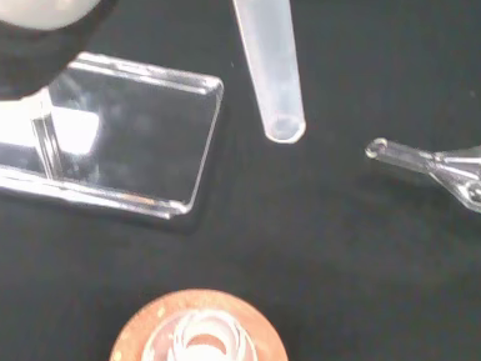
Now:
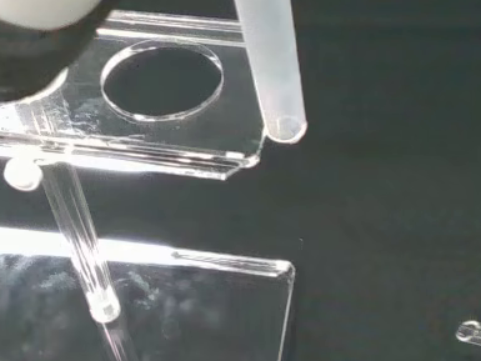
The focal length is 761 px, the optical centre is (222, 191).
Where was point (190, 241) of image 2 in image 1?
[124, 54]
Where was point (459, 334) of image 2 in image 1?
[368, 150]
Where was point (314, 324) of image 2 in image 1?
[238, 136]
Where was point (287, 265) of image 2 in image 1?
[217, 82]
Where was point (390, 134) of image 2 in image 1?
out of view
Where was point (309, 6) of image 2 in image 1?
out of view
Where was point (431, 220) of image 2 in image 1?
[356, 54]
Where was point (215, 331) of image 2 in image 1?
[144, 136]
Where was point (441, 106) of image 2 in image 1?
out of view
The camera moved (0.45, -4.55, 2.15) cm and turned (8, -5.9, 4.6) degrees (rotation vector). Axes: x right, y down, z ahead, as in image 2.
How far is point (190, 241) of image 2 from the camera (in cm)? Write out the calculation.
Same point in image 1: (124, 54)
Lens distortion: small
With the camera's turn undone = (124, 54) rotated by (-8, 5.9, -4.6) degrees = (198, 167)
Shift in y = 167 - 241 = -74 px
Pixels from centre = 167 - 191 = -24 px
Depth = (focal length · move down - pixels from centre · move ahead) / shift = (761 · (-4.55) - (-24) · 2.15) / (-74) = (-3462.55 - (-51.6)) / (-74) = -3410.95 / (-74) = 46.1 cm
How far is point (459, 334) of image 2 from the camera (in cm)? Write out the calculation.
Same point in image 1: (368, 150)
Lens distortion: small
With the camera's turn undone = (368, 150) rotated by (-8, 5.9, -4.6) degrees = (452, 242)
Shift in y = 242 - 334 = -92 px
Pixels from centre = 242 - 191 = 51 px
Depth = (focal length · move down - pixels from centre · move ahead) / shift = (761 · (-4.55) - 51 · 2.15) / (-92) = (-3462.55 - 109.65) / (-92) = -3572.2 / (-92) = 38.8 cm
